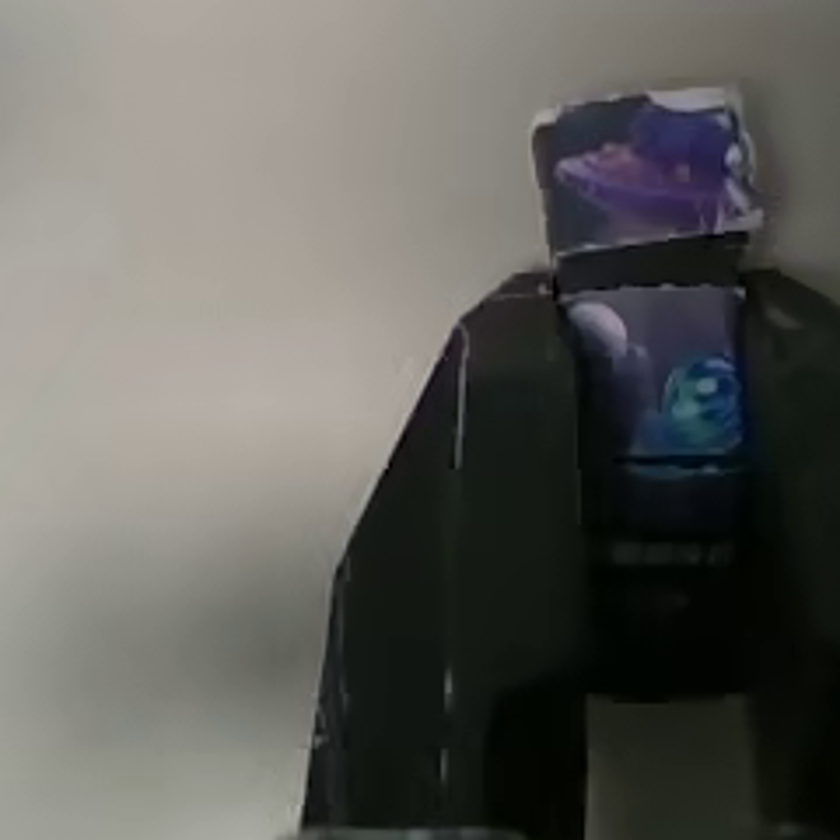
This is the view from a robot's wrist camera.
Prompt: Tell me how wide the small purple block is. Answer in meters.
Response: ~0.017 m

